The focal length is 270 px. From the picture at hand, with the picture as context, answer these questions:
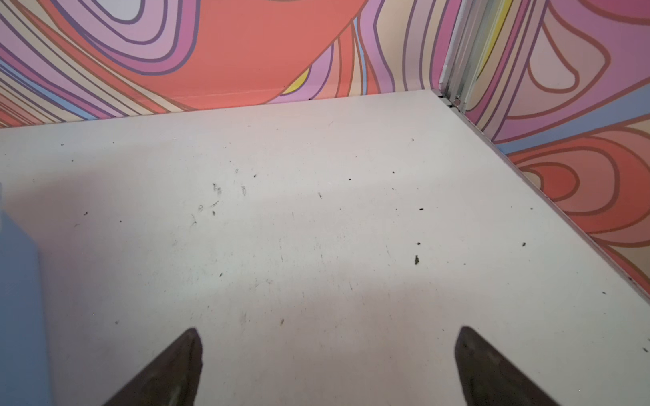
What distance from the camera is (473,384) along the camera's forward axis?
3.38 inches

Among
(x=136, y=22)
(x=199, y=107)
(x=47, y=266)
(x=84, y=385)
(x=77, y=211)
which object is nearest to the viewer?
(x=84, y=385)

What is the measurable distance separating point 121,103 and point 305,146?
28.4 cm

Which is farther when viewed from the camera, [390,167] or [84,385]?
[390,167]

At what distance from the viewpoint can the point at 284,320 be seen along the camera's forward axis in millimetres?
180

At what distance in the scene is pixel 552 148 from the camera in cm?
30.7

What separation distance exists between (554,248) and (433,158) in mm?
129

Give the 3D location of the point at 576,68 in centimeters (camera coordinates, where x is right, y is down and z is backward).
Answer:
(25.6, -12.9, -26.8)

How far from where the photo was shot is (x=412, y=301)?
0.19m

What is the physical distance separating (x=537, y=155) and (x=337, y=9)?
309 millimetres

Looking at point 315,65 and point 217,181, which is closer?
point 217,181

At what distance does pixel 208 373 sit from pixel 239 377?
18mm

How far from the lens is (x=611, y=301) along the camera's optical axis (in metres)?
0.19

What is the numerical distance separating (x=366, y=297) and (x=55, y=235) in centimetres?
25.9

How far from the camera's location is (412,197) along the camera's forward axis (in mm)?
254

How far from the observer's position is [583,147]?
274 millimetres

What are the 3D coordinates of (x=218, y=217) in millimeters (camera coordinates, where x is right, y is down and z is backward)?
(-94, 12, -238)

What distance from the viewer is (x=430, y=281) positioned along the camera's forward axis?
0.20 meters

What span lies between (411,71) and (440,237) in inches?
11.92

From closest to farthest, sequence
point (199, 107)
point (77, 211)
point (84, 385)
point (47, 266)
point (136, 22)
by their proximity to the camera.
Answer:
1. point (84, 385)
2. point (47, 266)
3. point (77, 211)
4. point (136, 22)
5. point (199, 107)

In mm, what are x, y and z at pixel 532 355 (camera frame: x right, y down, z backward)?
(125, 86, -167)

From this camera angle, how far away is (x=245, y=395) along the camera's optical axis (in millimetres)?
154

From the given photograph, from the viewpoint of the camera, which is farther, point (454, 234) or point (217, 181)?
point (217, 181)
